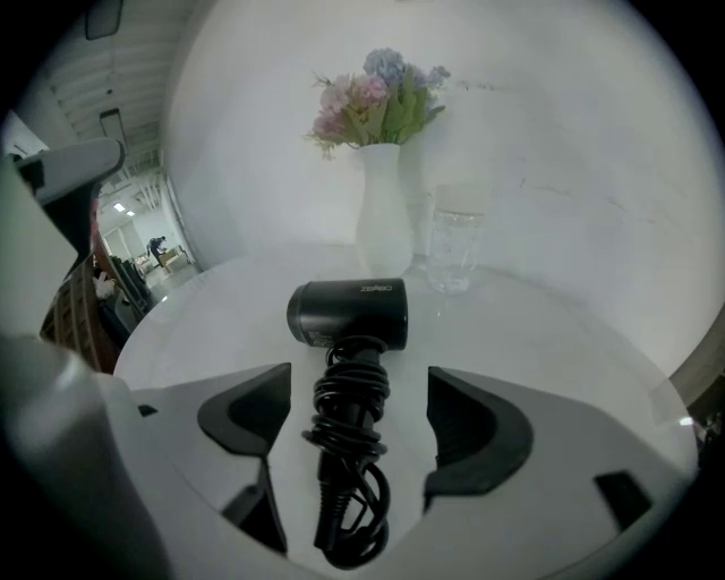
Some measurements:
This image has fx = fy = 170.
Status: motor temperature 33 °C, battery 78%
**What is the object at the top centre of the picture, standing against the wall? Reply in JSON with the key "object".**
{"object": "white vase with artificial-looking flowers"}

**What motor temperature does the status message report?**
33 °C

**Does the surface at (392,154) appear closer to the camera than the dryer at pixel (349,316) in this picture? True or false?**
false

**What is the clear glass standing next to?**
The clear glass is standing next to the white vase.

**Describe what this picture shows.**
A gripper's two jaws reach over a white table holding a black hair dryer with its cord wrapped around the handle, a white vase of pink and blue flowers, and a clear glass.

